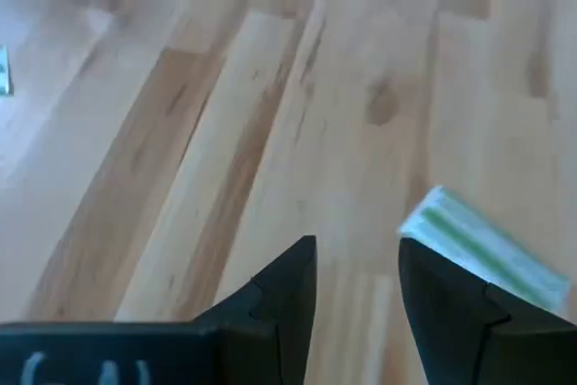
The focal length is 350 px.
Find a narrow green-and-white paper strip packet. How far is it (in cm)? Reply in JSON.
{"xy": [445, 225], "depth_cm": 19.7}
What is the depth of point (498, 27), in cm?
26.0
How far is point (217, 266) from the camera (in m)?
0.180
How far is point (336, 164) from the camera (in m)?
0.207
